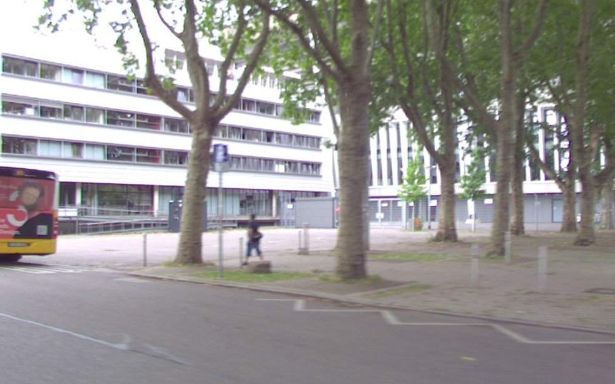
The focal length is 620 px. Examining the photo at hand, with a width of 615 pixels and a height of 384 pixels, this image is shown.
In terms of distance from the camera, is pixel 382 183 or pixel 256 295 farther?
pixel 382 183

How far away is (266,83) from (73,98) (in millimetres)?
23850

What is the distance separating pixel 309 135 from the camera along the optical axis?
70386 millimetres

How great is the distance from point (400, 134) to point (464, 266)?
189ft

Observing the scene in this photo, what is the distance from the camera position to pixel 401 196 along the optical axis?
7552 cm

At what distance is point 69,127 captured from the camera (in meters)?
51.0

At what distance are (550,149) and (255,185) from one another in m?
33.9

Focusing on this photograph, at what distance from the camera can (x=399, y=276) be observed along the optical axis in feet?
52.2

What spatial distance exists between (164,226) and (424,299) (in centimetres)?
4576

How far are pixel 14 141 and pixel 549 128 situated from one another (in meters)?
38.3

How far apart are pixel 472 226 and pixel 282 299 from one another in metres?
33.5

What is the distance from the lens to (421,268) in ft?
58.0

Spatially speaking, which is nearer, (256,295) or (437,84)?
(256,295)

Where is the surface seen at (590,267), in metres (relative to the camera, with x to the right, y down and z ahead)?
(7.61, 1.98, 16.21)

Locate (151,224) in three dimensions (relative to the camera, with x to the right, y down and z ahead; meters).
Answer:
(-13.29, 2.76, 54.14)

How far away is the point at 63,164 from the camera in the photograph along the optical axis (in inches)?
1997

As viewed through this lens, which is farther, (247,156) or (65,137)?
(247,156)

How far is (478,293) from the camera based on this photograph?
12.1 metres

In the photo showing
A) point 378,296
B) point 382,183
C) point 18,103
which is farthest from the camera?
point 382,183

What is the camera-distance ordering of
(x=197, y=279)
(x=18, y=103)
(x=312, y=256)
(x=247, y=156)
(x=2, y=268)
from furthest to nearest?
(x=247, y=156)
(x=18, y=103)
(x=312, y=256)
(x=2, y=268)
(x=197, y=279)

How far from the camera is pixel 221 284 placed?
14489 mm

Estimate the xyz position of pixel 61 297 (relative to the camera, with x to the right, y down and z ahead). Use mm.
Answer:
(-4683, 1982, 12193)

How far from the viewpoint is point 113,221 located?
54601 mm
